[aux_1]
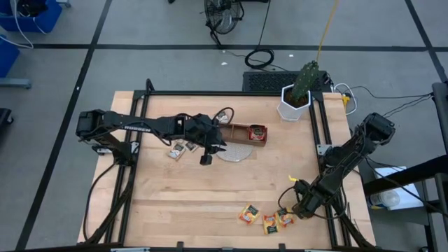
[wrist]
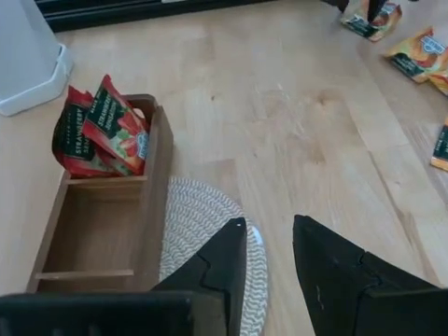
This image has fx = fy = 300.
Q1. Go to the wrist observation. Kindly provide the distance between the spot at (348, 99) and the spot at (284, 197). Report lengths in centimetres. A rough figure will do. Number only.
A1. 15

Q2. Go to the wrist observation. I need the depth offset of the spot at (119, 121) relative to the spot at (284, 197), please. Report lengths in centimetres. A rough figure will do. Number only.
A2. -4

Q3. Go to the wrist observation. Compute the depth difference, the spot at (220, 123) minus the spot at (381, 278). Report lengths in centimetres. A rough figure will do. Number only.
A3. 29

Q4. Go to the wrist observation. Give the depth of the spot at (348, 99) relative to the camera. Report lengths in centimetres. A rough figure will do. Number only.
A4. 35

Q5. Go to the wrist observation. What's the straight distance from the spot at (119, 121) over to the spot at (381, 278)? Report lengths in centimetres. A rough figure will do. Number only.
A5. 23

